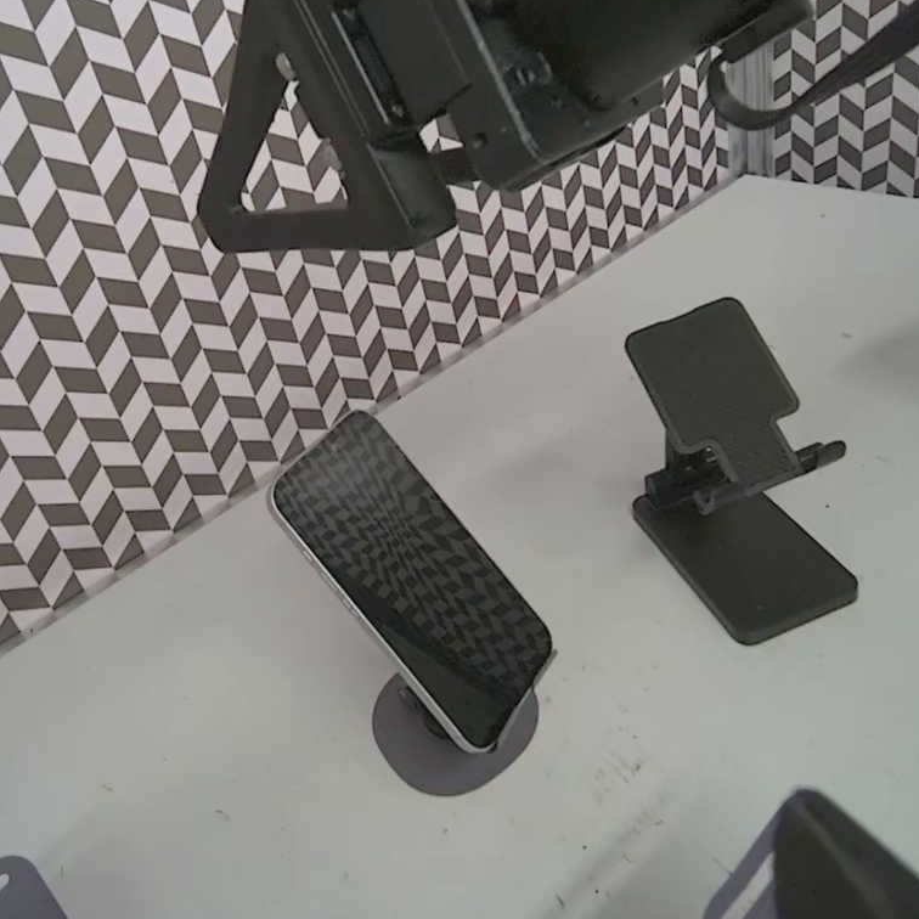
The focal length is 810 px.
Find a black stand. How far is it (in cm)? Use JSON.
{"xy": [737, 547], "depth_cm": 44.5}
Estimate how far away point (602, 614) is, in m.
0.441
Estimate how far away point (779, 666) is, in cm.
39.2
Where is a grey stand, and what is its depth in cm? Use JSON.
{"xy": [429, 760], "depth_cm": 40.0}
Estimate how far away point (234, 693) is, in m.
0.468
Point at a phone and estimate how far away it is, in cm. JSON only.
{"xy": [429, 592], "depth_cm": 36.8}
